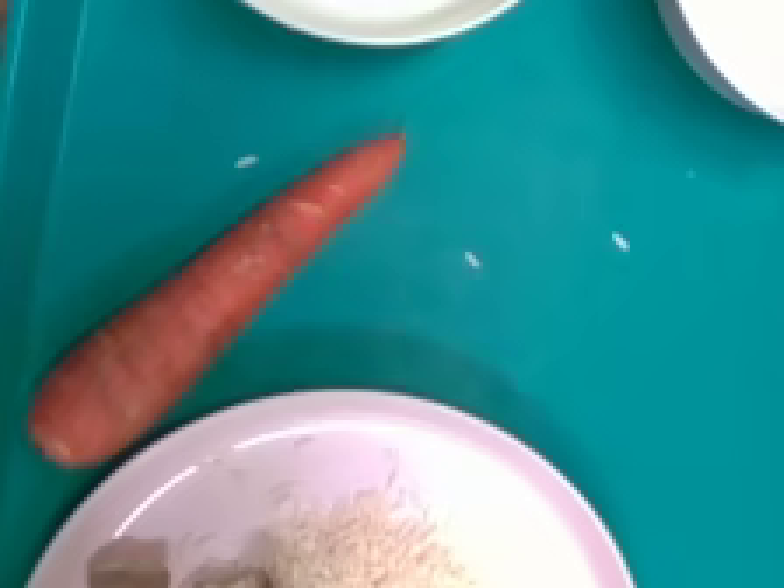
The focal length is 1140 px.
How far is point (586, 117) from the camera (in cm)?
34.3
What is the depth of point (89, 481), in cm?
32.4
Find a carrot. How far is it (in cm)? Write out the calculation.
Position in the image: (134, 369)
Edge pixels: (38, 447), (402, 156)
Apparent size = √((402 - 38)² + (447 - 156)²) = 466 px
Physical size ≈ 12.6 cm
Distance = focal length × physical size / apparent size = 1140 × 12.6 / 466 = 30.8 cm
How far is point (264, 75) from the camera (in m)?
0.324
